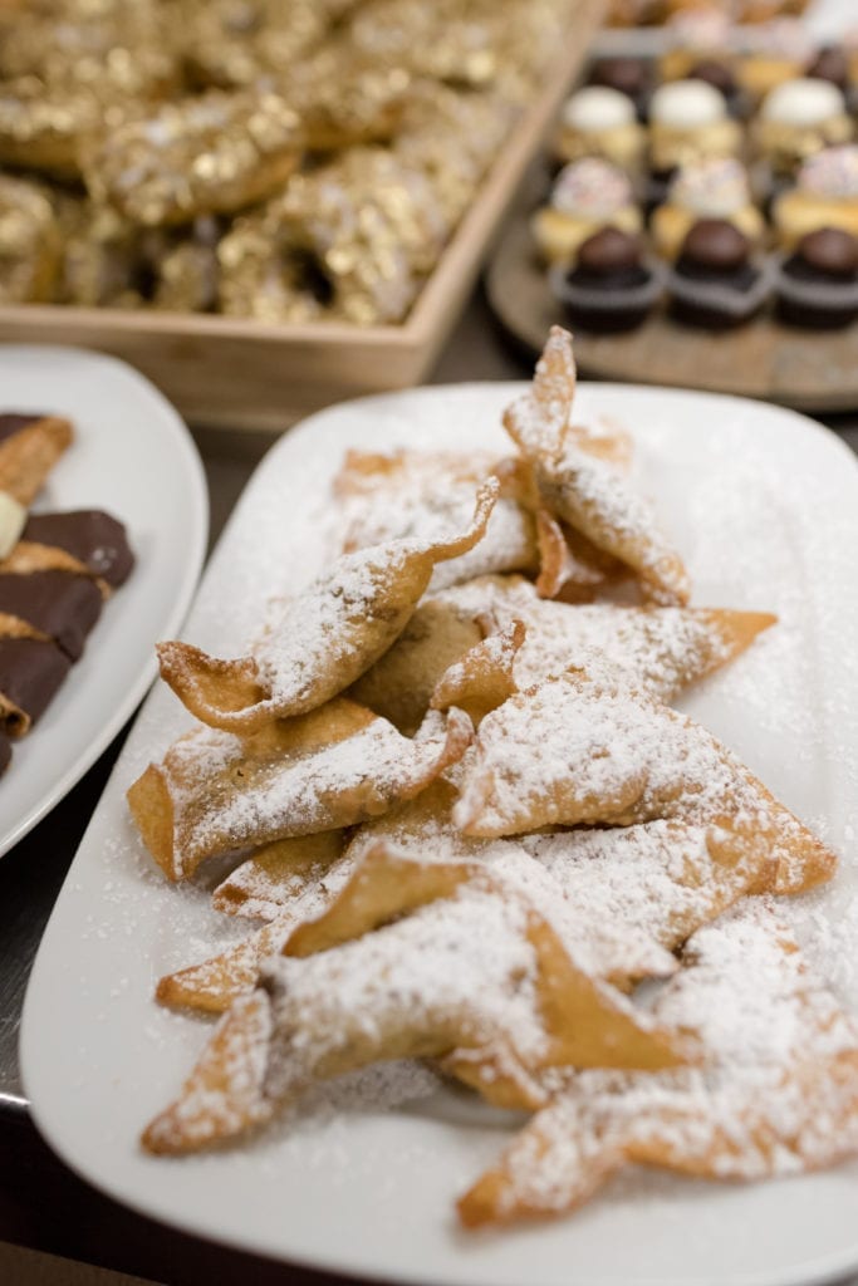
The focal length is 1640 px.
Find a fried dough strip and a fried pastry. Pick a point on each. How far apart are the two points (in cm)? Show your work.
Fried dough strip: at (284, 780), depth ≈ 38.3 cm
Fried pastry: at (413, 1012), depth ≈ 34.2 cm
Gap in the image plane ≈ 5.4 cm
Depth gap = 38.3 - 34.2 = 4.1 cm
Distance = √(gap in the image plane² + depth gap²) = √(5.4² + 4.1²) = 6.8 cm
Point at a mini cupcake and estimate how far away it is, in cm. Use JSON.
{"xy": [705, 204], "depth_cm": 60.9}
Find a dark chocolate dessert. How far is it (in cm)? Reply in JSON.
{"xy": [608, 283], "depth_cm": 58.5}
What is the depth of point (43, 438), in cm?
49.9
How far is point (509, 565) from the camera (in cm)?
43.2
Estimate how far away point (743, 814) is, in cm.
37.1
